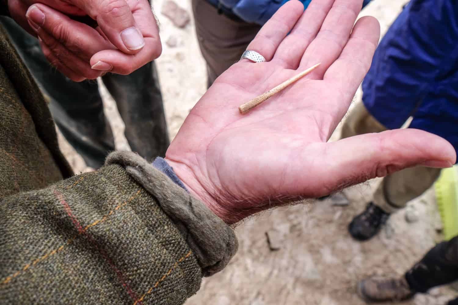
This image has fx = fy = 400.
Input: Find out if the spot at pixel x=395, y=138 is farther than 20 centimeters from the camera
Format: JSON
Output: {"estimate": true}
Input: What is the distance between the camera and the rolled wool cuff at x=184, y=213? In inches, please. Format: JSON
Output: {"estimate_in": 10.9}
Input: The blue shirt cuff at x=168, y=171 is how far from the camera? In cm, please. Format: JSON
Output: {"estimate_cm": 31.9}
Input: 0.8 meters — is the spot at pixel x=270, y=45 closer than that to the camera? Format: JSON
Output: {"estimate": true}
